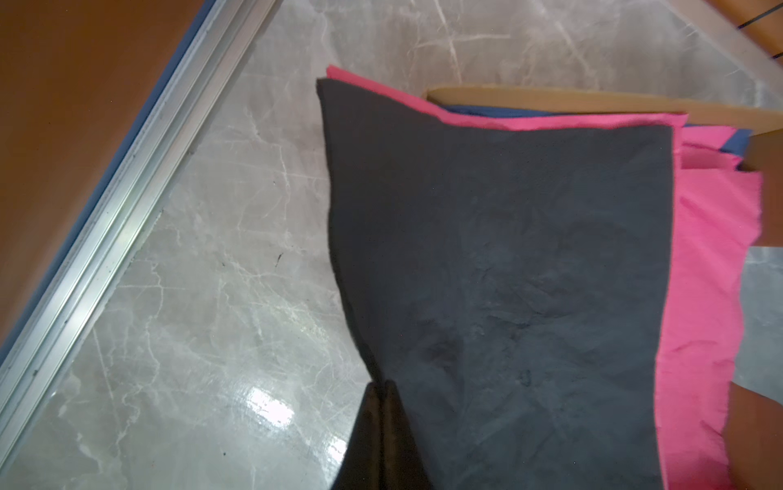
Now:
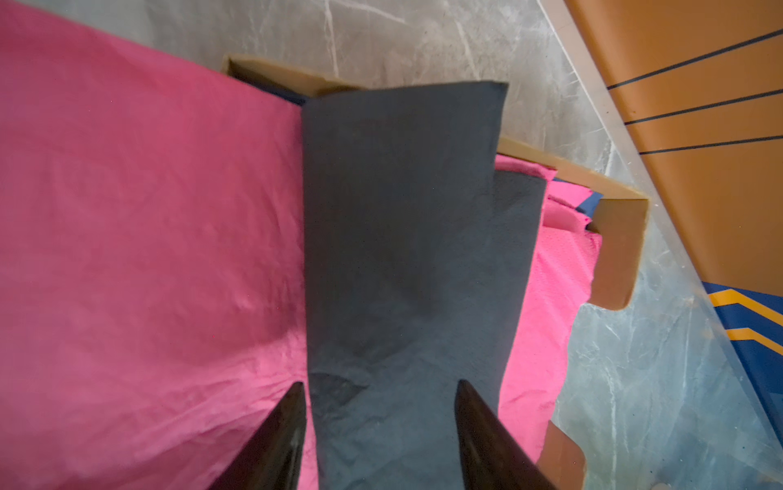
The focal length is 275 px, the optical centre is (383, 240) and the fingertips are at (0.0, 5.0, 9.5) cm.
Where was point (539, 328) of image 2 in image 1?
[697, 273]
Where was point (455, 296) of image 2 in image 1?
[592, 241]
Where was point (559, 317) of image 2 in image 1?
[721, 261]
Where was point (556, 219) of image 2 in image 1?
[697, 162]
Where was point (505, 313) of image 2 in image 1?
[654, 252]
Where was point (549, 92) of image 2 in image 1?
[662, 52]
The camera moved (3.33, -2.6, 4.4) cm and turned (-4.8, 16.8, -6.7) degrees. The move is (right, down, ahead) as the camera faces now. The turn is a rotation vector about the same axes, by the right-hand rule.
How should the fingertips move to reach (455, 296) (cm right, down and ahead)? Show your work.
Match in image 1: (592, 241)
Lens distortion: small
Without the rotation = (592, 241) rotated by (4.8, -16.8, 6.7) degrees = (486, 236)
Shift in y = 236 - 296 = -60 px
Pixels from centre = 236 - 240 = -4 px
Depth = (focal length × move down - pixels from centre × move ahead) / shift = (275 × (-2.6) - (-4) × 4.4) / (-60) = (-715 - (-17.6)) / (-60) = -697.4 / (-60) = 11.6 cm
Right of the camera ≈ 3.1 cm
Down from the camera ≈ 2.2 cm
Offset = (right, down, depth) - fingertips = (3.1, 2.2, 11.6) - (0.0, 5.0, 9.5) = (3.1, -2.8, 2.1) cm
Between the fingers? no
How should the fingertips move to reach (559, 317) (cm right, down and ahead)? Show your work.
Match in image 1: (721, 261)
Lens distortion: small, but non-square pixels can throw off triangulation
Estimated depth ≈ 15.8 cm
Right of the camera ≈ 10.2 cm
Down from the camera ≈ 4.1 cm
Offset = (right, down, depth) - fingertips = (10.2, 4.1, 15.8) - (0.0, 5.0, 9.5) = (10.2, -0.9, 6.3) cm
Between the fingers? no
